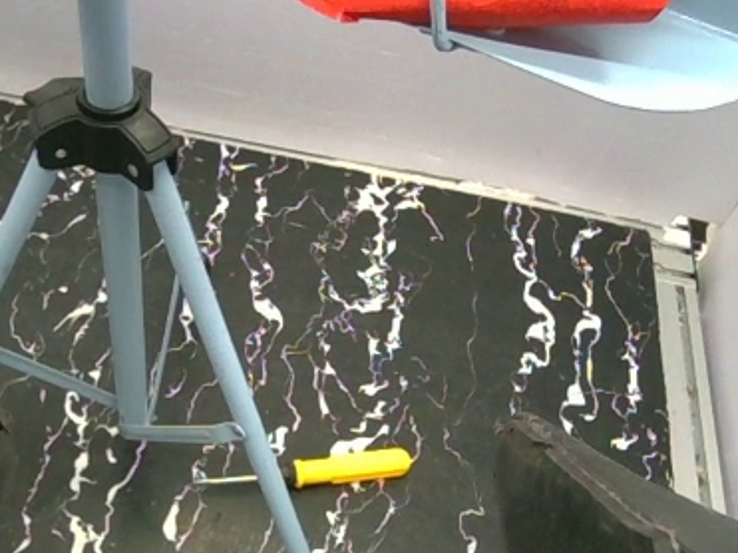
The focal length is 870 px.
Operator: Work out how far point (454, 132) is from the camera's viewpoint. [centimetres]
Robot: 78.3 cm
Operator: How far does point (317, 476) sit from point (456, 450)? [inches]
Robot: 4.3 in
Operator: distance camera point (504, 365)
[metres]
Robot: 0.679 m
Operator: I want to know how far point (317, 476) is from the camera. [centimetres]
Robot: 57.4 cm
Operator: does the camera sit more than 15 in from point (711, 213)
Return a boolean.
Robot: true
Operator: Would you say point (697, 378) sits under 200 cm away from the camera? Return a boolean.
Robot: true
